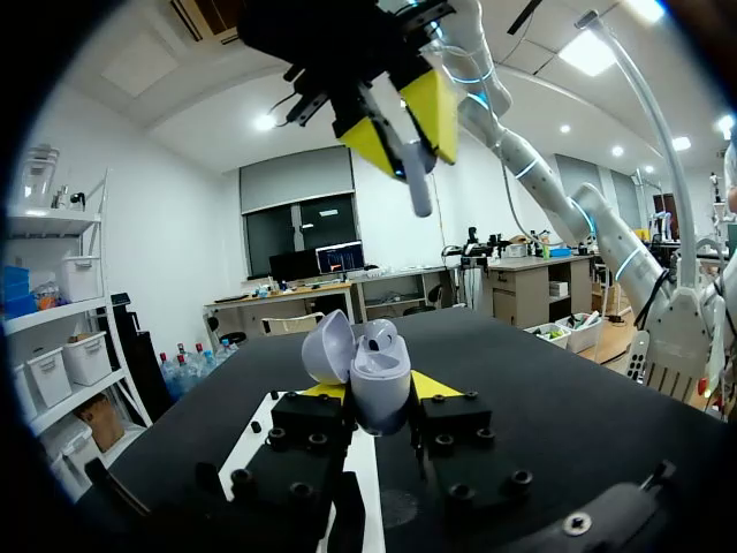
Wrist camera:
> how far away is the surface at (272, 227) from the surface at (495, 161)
2.97 m
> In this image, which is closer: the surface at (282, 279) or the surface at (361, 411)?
Closer: the surface at (361, 411)
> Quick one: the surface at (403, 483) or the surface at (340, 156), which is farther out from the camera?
The surface at (340, 156) is the more distant one.
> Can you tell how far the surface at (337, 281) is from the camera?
Looks like 2.47 m.
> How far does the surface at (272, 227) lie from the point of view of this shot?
I'd say 2.81 m.
